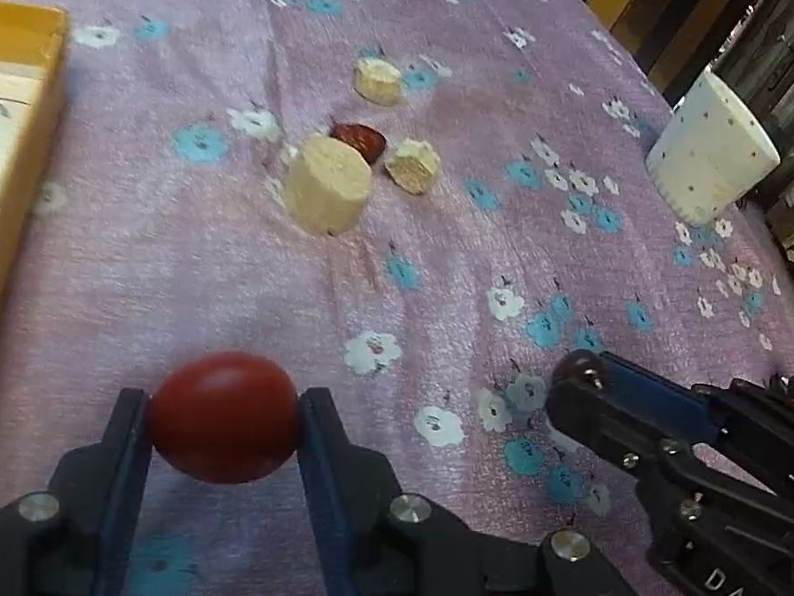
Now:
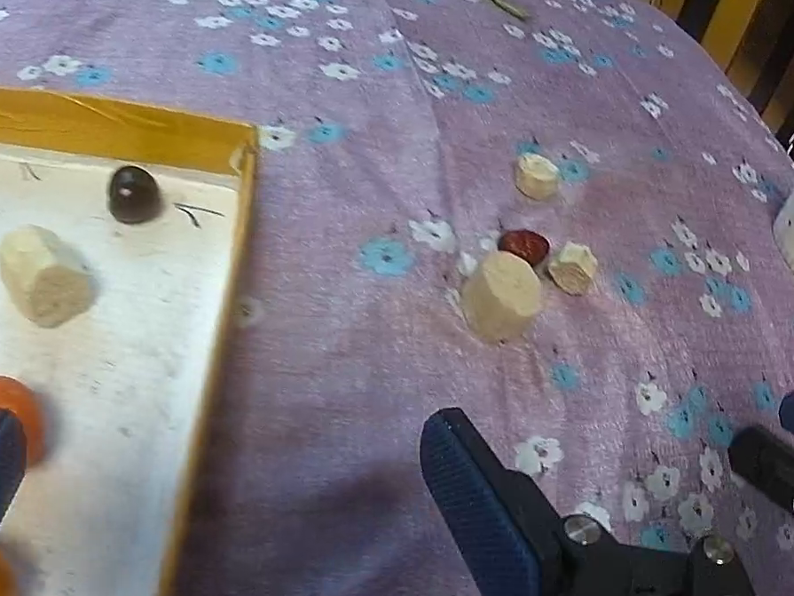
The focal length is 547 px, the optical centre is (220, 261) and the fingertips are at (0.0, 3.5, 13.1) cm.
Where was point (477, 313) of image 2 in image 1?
[298, 199]
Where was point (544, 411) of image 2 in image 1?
[378, 306]
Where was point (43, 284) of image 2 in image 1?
out of view
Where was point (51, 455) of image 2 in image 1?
out of view
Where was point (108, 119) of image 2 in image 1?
out of view
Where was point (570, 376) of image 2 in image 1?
[410, 273]
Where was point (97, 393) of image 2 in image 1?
out of view
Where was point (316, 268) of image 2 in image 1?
[124, 155]
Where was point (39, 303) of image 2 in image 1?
out of view
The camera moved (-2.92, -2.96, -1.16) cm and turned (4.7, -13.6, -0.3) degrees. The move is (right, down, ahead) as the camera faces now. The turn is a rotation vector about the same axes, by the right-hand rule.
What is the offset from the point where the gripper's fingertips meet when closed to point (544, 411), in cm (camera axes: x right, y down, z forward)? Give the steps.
Match in image 1: (378, 306)
Lens distortion: too large to triangulate
Estimated depth ~ 19.9 cm
Right of the camera ~ 13.9 cm
Down from the camera ~ 6.4 cm
From the fingertips = (right, down, depth) - fingertips = (13.9, 6.4, 19.9) - (0.0, 3.5, 13.1) = (13.9, 2.9, 6.8) cm
Would closing now pinch that exact spot? no
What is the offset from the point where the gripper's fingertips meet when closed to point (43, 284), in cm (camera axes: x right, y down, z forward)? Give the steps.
Match in image 1: out of view, so can't triangulate
Estimated depth ~ 20.4 cm
Right of the camera ~ -6.9 cm
Down from the camera ~ 0.9 cm
From the fingertips = (right, down, depth) - fingertips = (-6.9, 0.9, 20.4) - (0.0, 3.5, 13.1) = (-6.9, -2.6, 7.3) cm
Would closing now pinch that exact spot? no
